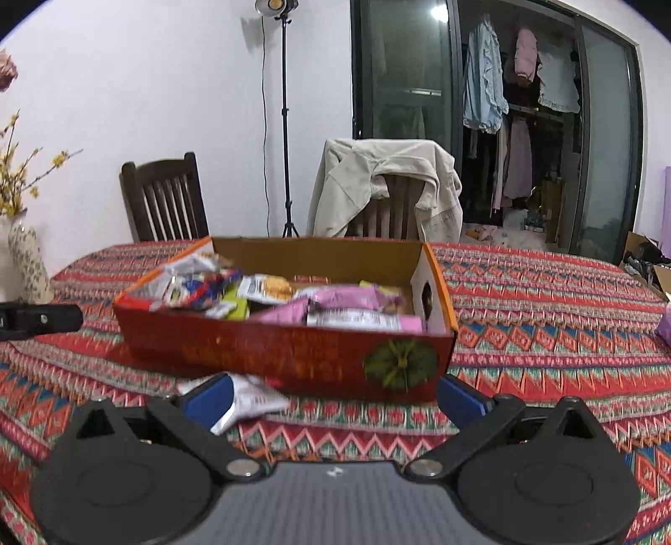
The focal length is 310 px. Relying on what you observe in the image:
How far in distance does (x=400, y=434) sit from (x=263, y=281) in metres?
0.261

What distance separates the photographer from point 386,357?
23.0 cm

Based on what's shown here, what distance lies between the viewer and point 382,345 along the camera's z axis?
0.225 metres

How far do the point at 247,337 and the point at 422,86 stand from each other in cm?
204.9

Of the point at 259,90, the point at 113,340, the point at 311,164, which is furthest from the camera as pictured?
the point at 311,164

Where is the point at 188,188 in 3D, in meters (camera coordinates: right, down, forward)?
(-0.571, -0.439, 1.055)

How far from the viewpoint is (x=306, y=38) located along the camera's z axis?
133.2cm

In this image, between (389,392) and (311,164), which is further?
(311,164)

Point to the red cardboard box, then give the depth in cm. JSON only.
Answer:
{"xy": [285, 356], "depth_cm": 24.6}

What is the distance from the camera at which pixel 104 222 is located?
68.4cm

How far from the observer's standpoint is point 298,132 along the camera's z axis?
160.8 cm

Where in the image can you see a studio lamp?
(276, 6)

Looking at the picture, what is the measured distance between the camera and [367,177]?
1074mm

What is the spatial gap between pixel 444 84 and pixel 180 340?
6.800 ft

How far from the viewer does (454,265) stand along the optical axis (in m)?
0.519

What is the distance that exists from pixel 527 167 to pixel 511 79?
1.084 metres

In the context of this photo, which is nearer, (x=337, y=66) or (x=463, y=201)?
(x=337, y=66)

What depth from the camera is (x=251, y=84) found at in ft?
4.445

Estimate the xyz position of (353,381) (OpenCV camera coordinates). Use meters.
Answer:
(0.014, 0.064, 0.248)
